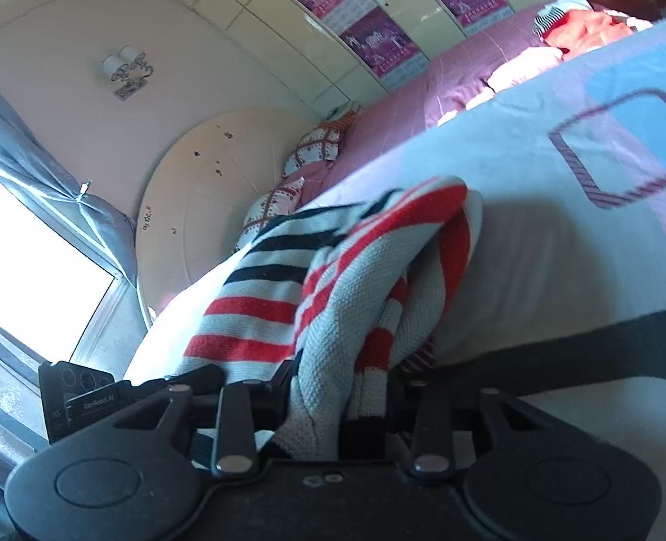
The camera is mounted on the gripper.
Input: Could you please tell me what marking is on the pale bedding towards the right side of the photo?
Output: A dark striped outline with angled corners
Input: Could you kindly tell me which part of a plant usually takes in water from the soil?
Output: The roots
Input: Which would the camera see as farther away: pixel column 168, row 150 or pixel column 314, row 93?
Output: pixel column 314, row 93
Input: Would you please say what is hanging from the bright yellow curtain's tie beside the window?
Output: The curtain is blue-grey, not yellow.
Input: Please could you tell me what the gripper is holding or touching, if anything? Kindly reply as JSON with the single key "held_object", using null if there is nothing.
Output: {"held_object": "striped knit fabric"}
